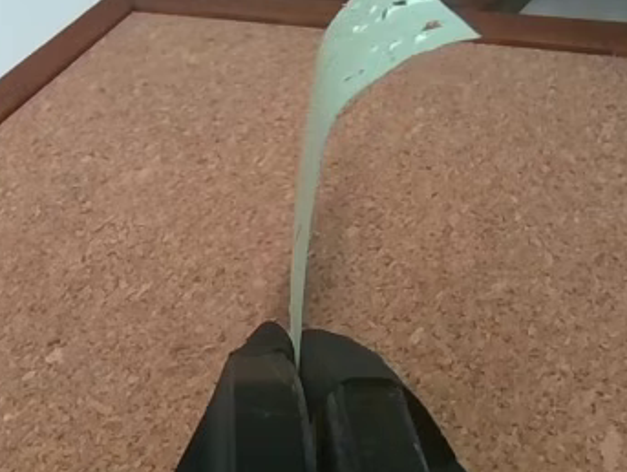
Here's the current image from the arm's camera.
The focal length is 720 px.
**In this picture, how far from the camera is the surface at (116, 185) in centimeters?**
19.5 centimetres

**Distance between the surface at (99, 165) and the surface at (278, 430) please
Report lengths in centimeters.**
15.2 centimetres

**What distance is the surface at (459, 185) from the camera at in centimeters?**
18.6 centimetres

